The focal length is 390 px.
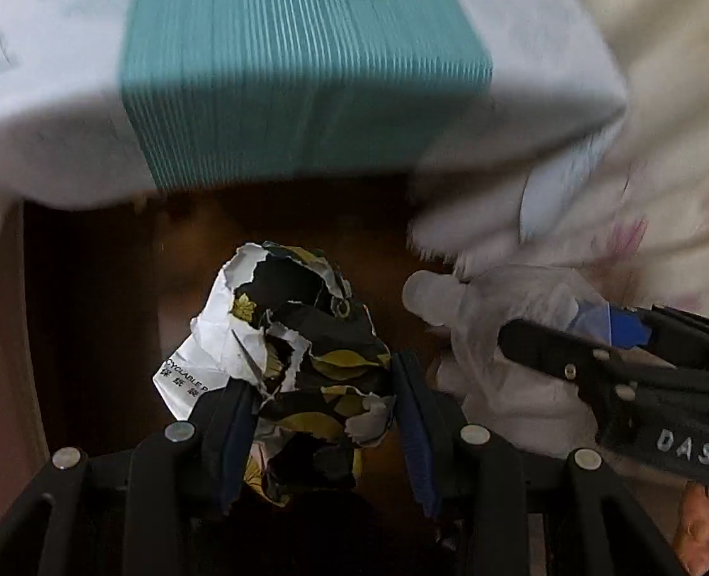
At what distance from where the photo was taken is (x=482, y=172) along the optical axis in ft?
1.995

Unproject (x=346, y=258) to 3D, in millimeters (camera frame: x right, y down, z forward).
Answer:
(-17, -64, 837)

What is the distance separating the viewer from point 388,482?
2.598ft

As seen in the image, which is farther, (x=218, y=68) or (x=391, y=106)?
(x=391, y=106)

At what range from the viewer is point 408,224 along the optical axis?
884 millimetres

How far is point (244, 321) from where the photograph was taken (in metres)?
0.103

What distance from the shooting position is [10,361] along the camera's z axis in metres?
0.307

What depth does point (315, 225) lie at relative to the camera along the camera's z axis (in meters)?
0.828

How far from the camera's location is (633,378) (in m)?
0.121

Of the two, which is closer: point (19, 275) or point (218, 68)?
point (218, 68)

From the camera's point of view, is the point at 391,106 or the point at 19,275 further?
the point at 19,275

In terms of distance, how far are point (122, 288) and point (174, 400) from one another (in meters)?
0.733

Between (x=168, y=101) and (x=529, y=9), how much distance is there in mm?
300

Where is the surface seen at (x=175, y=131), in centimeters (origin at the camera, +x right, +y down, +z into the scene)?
(-9.7, -8.6, 18.4)

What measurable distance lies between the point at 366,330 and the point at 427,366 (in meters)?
0.782

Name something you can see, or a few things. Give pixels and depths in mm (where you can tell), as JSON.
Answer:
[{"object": "table", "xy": [7, 46]}, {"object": "teal ribbed runner", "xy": [297, 46], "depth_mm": 178}, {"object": "crumpled paper wrapper", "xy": [288, 341], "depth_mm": 104}]

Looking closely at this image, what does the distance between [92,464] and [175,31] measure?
0.205 m

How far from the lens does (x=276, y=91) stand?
0.177 m
